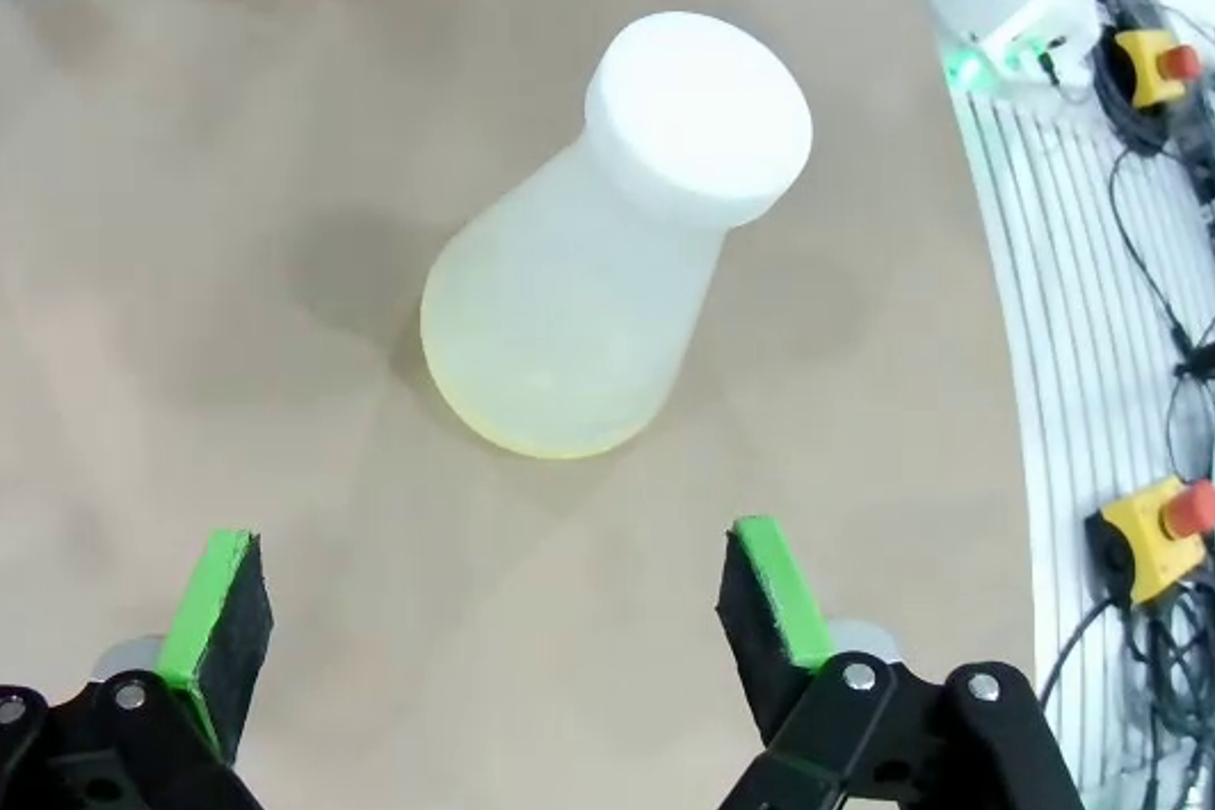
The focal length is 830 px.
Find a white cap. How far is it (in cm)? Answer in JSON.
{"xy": [695, 112], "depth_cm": 17.4}
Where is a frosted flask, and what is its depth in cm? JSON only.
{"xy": [562, 300], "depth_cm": 22.8}
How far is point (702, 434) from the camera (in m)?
0.331
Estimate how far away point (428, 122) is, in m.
0.361
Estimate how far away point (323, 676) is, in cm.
27.3
